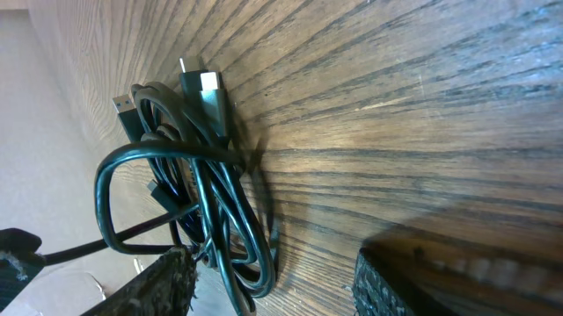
Looking at this photo, what's the depth of the point at (342, 82)? (in cm) Roughly is fine.
Answer:
8
If you stretched a string from the point at (346, 248) straight to the point at (331, 203), how long would it be? (in cm) Roughly is fine.
Answer:
2
Depth comparison between the point at (224, 229) and the point at (121, 80): which is farther?
Answer:
point at (121, 80)
